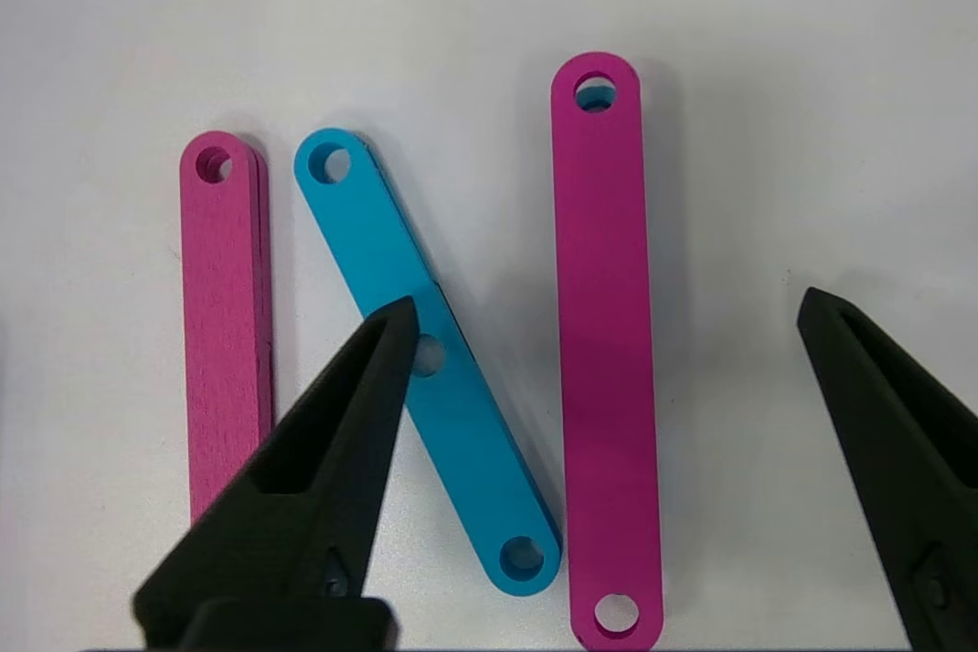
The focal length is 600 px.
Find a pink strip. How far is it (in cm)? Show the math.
Position in the image: (600, 229)
Edge pixels: (561, 354), (650, 350)
Size in the image = sqrt((650 - 561)^2 + (354 - 350)^2) = 89 px
True size: about 1.9 cm
Distance from the camera = focal length * true size / size in the image = 600 * 1.9 / 89 = 12.8 cm
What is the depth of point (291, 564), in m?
0.07
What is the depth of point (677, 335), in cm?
13.6
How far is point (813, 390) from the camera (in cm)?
13.3
